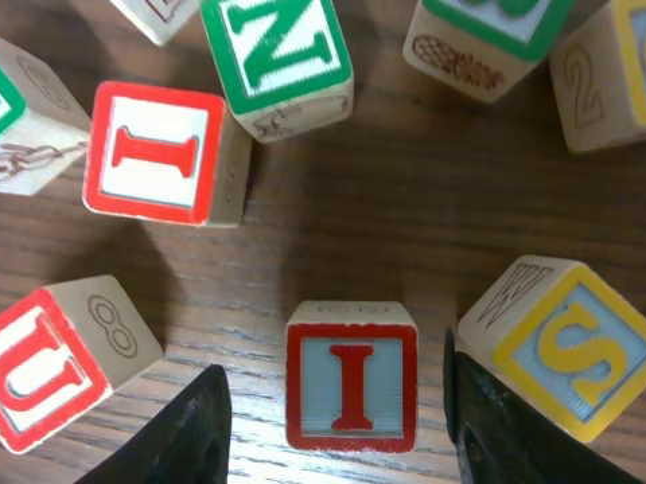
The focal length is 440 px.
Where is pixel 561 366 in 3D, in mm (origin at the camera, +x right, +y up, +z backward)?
(52, -27, -94)

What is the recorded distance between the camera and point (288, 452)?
0.426ft

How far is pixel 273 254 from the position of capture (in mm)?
129

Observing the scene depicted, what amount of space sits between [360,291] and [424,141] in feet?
0.155

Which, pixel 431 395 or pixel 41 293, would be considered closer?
pixel 41 293

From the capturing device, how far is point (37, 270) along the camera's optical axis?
0.134m

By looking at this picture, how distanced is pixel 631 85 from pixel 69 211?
0.152 metres

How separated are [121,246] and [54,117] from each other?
0.040 m

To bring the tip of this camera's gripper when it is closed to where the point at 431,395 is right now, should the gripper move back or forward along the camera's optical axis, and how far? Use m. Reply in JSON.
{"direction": "forward", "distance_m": 0.032}

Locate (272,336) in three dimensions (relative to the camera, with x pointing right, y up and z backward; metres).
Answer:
(-0.015, -0.028, -0.130)

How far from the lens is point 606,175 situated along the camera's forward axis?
124 mm

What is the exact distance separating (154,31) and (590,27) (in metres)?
0.113

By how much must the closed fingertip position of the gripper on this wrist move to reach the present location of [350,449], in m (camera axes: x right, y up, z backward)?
(0.005, -0.010, 0.001)

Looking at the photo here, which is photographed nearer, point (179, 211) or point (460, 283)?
point (179, 211)

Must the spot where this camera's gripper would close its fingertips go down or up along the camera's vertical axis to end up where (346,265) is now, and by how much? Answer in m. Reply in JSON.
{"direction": "up", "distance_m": 0.028}

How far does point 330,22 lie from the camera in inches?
3.92

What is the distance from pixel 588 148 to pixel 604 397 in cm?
6.4

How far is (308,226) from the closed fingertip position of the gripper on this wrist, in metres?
0.052

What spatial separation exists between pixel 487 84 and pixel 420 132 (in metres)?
0.022

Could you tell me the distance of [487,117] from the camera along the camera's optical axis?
12.5 centimetres

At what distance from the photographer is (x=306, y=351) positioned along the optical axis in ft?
0.308

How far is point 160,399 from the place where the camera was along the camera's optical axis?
0.132 m

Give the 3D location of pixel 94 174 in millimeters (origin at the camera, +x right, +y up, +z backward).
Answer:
(-53, 16, -102)

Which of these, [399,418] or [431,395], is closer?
[399,418]

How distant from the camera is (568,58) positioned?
0.366 feet
